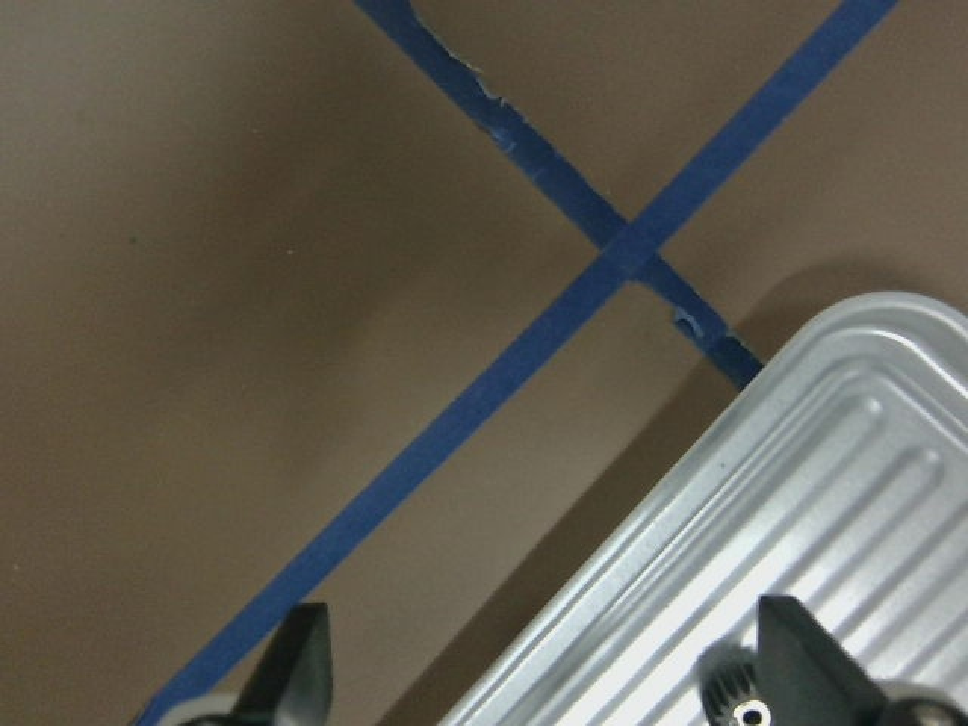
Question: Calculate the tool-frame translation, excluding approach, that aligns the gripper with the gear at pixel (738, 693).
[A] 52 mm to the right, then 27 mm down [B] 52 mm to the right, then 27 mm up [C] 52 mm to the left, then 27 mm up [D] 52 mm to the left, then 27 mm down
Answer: A

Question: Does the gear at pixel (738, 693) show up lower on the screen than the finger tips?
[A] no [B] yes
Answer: B

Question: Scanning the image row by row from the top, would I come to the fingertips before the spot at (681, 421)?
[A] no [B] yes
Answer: A

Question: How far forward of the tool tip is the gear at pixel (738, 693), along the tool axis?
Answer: 15 mm

